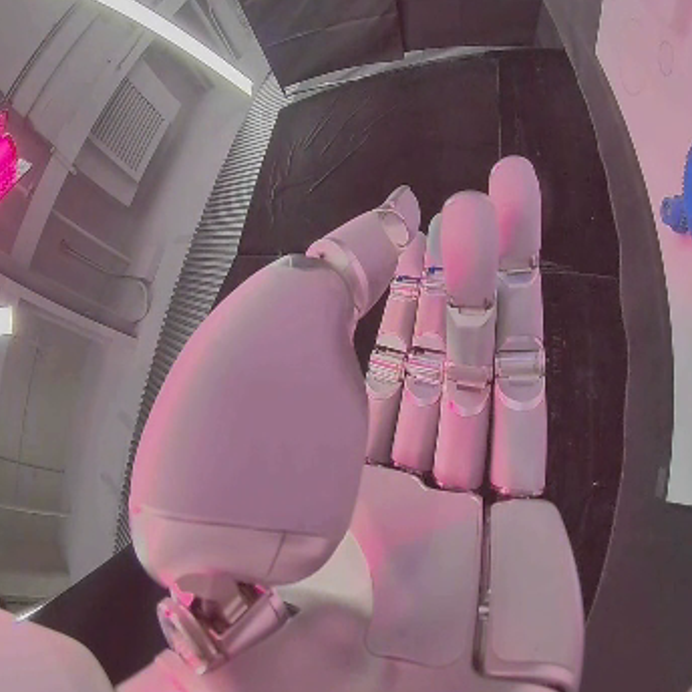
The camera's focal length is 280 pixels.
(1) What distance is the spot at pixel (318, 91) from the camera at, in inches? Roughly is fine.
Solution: 46 inches
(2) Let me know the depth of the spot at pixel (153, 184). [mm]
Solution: 1381 millimetres
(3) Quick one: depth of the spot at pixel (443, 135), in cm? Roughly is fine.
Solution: 81 centimetres
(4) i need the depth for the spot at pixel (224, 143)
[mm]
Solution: 1380 millimetres
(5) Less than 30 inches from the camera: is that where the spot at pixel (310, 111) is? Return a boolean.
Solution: false
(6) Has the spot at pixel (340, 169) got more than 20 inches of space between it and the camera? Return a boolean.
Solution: true
